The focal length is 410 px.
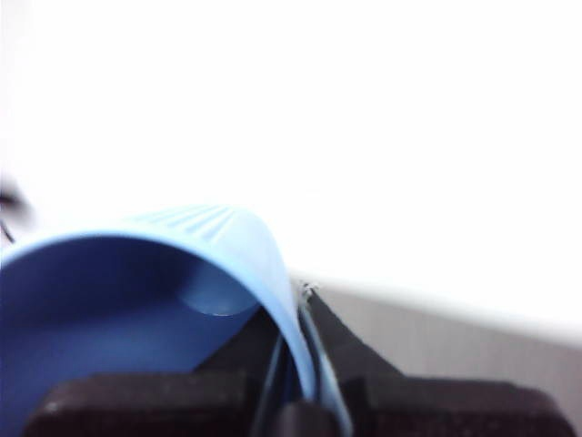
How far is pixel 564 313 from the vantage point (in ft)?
2.516

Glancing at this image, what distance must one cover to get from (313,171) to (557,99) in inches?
16.23

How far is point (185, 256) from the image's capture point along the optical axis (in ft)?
0.650

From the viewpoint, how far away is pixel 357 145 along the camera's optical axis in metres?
0.756

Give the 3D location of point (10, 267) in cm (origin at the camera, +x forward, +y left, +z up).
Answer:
(10.8, 7.5, -1.3)

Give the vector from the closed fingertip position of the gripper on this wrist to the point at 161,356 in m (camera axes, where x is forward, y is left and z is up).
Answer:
(0.042, 0.056, -0.026)

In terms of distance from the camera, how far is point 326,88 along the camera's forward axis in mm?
717

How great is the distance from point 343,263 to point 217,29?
1.659ft

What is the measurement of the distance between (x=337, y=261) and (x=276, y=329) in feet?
2.539

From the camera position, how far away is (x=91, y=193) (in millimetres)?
905

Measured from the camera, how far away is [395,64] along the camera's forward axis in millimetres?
689

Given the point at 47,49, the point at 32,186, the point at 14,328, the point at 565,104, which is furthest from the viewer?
the point at 32,186

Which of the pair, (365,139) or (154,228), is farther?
(365,139)

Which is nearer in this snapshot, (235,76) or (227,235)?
(227,235)

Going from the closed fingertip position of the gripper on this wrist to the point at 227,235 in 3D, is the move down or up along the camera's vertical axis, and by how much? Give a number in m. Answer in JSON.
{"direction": "up", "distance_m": 0.024}

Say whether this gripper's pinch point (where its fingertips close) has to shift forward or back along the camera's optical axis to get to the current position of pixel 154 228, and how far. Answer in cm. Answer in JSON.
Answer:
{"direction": "back", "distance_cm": 2.7}

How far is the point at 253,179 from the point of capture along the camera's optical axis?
80.7cm

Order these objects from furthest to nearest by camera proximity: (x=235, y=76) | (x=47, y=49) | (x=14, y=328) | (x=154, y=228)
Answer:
(x=47, y=49) > (x=235, y=76) > (x=14, y=328) > (x=154, y=228)

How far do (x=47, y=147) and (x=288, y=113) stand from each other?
21.19 inches

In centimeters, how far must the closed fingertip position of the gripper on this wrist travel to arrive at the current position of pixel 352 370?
4.1

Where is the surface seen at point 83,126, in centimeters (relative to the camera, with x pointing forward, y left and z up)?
(85.1, 44.4, 18.8)

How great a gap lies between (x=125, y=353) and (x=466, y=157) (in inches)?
27.31

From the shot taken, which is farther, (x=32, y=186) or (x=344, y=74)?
(x=32, y=186)

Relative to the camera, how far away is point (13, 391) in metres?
0.114

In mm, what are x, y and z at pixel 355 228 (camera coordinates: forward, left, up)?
(832, -116, -22)

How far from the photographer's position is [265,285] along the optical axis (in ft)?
0.299

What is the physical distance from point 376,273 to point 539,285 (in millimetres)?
300
